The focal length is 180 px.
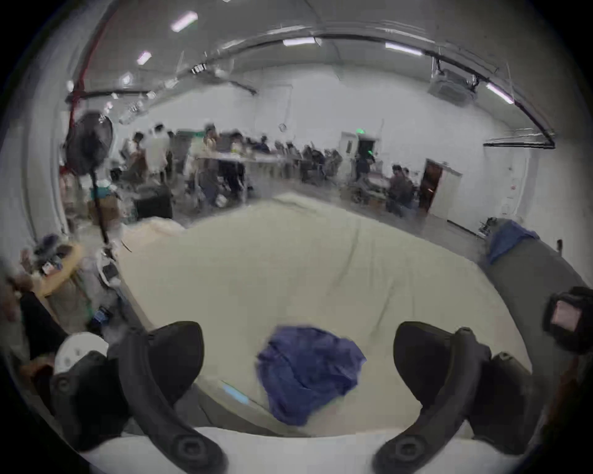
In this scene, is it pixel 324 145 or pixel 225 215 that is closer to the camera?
pixel 225 215

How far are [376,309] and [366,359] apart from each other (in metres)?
0.199

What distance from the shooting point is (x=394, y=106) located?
4924 mm

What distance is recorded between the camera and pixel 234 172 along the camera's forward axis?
103.70 inches

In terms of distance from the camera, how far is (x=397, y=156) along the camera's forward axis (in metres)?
5.664

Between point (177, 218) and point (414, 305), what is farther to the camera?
point (177, 218)

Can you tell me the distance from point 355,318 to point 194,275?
0.524 metres

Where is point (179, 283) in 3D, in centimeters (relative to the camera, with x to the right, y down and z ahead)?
(-36.7, 14.3, 46.3)

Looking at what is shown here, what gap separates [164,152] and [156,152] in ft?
0.461

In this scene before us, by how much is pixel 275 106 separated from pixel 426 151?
688.2 centimetres

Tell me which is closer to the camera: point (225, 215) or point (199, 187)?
point (225, 215)

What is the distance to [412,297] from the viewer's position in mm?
581

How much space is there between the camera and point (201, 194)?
2195mm

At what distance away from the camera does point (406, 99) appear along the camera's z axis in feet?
14.974

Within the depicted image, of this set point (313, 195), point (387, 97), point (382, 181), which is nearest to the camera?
point (382, 181)

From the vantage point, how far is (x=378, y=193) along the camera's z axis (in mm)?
3482

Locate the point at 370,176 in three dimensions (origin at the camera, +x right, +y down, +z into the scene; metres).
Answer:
(1.613, -1.350, 3.517)

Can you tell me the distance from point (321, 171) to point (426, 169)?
14.668 feet

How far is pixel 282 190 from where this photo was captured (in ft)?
12.648

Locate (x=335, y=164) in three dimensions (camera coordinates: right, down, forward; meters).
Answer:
(1.268, -2.366, 5.329)

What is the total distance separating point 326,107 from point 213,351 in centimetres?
818.8

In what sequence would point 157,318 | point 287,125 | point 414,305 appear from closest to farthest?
1. point 157,318
2. point 414,305
3. point 287,125

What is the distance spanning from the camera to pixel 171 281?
1.507 ft
